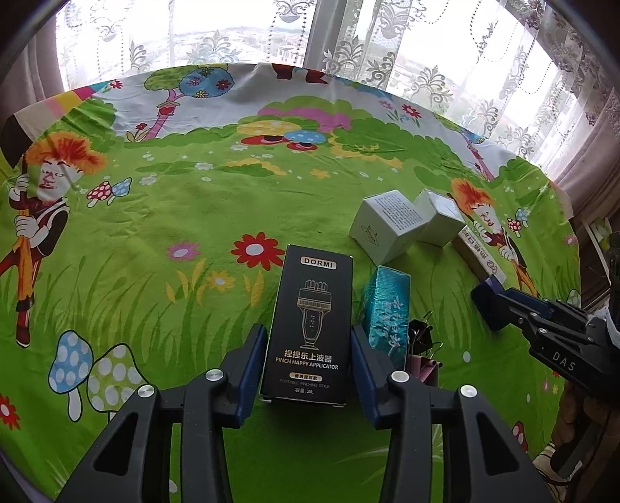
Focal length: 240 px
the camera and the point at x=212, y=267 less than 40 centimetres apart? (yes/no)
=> Yes
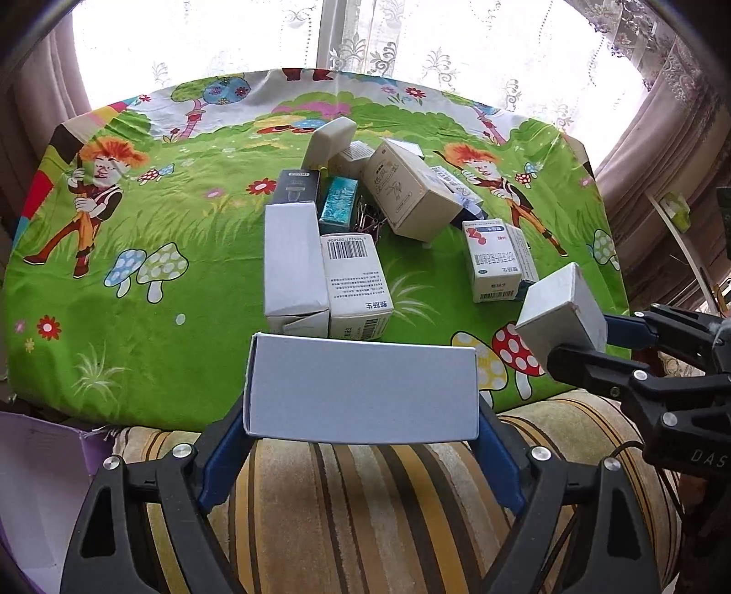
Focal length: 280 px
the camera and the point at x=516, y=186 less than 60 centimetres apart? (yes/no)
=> Yes
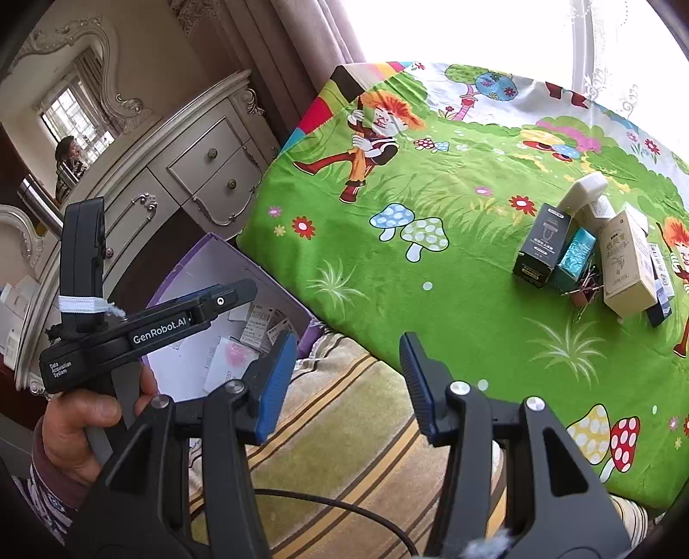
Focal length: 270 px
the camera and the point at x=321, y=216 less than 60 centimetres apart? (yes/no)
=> Yes
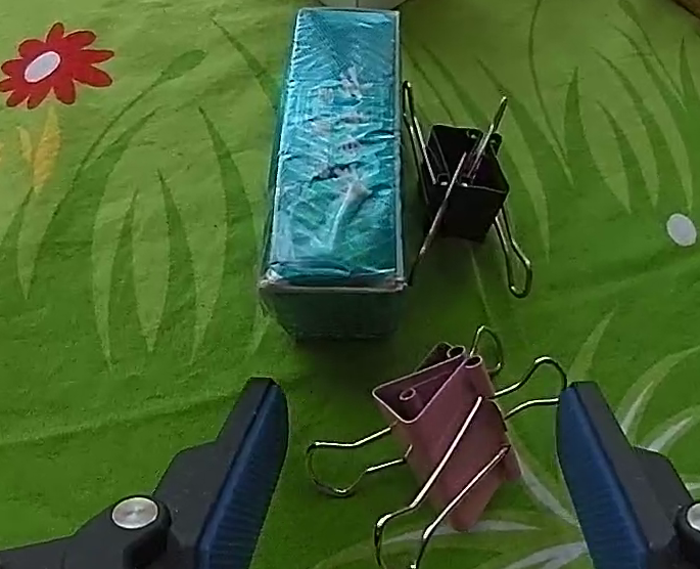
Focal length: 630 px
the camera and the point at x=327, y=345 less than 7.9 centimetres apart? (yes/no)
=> No
